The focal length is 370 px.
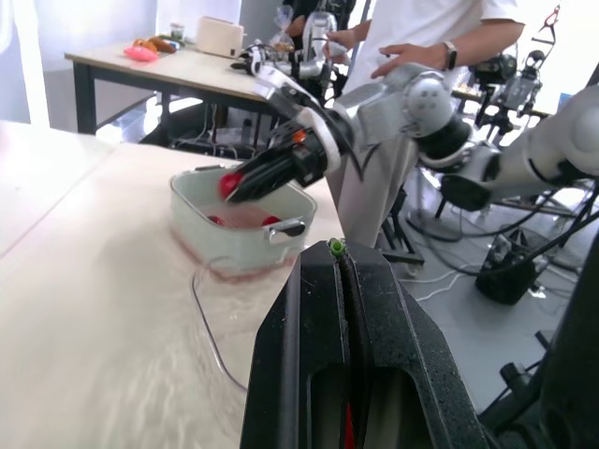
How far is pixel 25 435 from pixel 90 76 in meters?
1.235

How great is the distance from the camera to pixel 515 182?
0.387 m

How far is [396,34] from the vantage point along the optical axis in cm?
94.0

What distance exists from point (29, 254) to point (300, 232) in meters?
0.288

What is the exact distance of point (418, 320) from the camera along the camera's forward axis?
6.5 centimetres

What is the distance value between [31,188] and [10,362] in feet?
0.987

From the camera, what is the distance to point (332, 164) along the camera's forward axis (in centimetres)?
37.4

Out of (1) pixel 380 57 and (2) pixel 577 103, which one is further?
(1) pixel 380 57

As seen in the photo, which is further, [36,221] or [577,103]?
[36,221]

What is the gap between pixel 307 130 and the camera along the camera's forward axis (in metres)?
0.365

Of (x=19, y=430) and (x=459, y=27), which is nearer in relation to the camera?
(x=19, y=430)

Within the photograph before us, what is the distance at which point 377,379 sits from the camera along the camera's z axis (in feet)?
0.192

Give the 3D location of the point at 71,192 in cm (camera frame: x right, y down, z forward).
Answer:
(-31.7, -4.6, 50.4)

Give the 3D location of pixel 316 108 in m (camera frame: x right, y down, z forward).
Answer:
(0.015, -0.118, 0.369)

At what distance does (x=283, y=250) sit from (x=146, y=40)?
1401 millimetres

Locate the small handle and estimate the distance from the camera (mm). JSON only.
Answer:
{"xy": [285, 227], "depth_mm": 386}

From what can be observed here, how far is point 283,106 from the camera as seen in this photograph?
38.3 centimetres

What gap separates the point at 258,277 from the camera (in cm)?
41.7
